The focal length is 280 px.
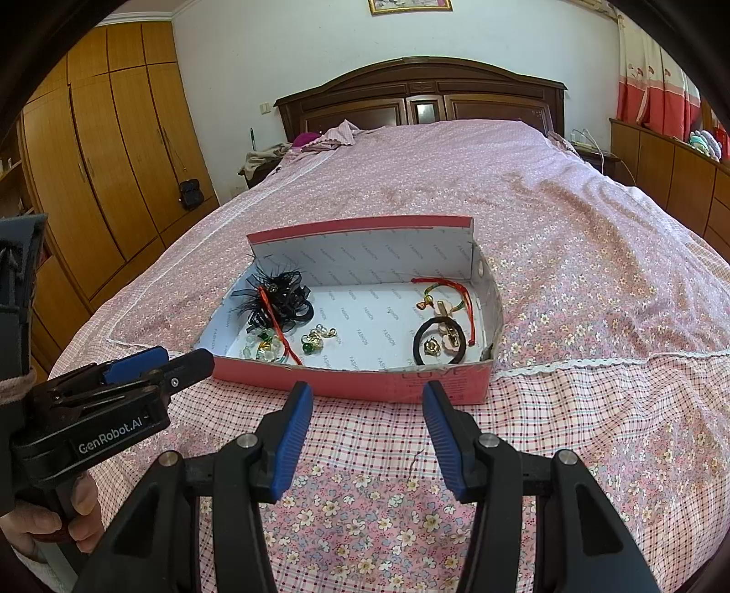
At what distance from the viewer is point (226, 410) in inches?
9.06

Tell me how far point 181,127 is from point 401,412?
8.571 feet

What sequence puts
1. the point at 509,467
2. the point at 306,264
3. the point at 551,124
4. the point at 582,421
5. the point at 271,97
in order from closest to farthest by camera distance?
the point at 509,467, the point at 582,421, the point at 306,264, the point at 551,124, the point at 271,97

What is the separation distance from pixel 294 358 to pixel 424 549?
203 millimetres

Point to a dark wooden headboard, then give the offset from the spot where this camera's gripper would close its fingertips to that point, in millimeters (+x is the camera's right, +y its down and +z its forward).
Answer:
[424,100], offset (370, -1423, 1253)

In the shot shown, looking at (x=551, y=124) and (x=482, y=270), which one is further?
(x=551, y=124)

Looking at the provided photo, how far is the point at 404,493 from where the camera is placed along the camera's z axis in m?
0.156

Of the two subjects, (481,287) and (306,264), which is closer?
(481,287)

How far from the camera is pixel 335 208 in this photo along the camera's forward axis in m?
0.565

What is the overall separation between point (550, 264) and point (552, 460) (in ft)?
1.000

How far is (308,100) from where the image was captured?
4.963 ft

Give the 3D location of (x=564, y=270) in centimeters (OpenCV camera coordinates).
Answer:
(24.0, -5.5, 27.4)

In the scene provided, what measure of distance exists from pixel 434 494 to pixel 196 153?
270.1 centimetres

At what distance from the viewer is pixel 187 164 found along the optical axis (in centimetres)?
173.4

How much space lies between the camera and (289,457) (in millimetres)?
77

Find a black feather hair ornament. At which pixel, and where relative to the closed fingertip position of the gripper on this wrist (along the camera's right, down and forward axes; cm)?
(278, 297), offset (-9.7, -5.7, 16.7)

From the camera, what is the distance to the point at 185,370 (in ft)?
0.472

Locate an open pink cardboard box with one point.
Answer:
(356,383)

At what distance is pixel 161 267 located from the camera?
22.18 inches

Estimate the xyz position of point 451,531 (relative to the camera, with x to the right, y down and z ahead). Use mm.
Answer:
(52, 131, 128)

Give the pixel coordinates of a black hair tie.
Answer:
[440,342]

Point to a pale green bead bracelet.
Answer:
[262,346]

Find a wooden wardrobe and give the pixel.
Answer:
(105, 159)
